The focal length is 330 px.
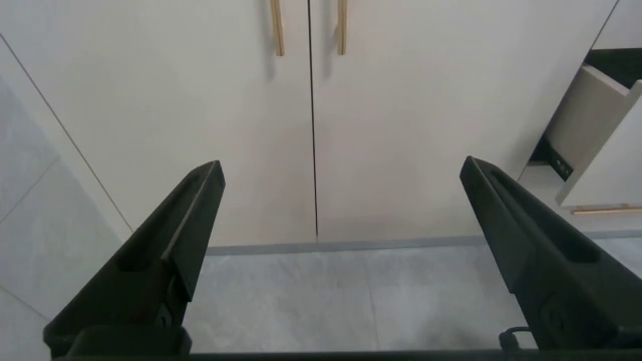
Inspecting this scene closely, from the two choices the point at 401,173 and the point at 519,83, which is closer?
the point at 519,83

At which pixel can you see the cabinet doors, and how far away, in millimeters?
(300, 100), 484 millimeters

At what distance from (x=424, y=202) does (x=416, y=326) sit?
0.891 ft

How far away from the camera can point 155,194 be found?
597 mm

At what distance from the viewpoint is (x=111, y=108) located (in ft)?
1.555

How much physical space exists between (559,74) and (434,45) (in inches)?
8.32

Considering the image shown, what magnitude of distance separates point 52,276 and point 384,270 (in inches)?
25.63

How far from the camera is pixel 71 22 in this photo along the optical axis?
392mm

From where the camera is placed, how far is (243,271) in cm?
78.7

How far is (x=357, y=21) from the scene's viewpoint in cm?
41.0

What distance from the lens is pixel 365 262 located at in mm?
806

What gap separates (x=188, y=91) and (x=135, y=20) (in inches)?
4.10

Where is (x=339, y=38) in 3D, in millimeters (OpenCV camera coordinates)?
(27, -184, 403)

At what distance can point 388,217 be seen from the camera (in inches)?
26.98

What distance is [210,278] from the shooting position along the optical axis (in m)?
0.774

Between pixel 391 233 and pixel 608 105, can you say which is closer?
pixel 608 105

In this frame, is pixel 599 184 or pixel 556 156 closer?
pixel 599 184

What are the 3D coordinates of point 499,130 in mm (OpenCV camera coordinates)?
(308, -93, 546)
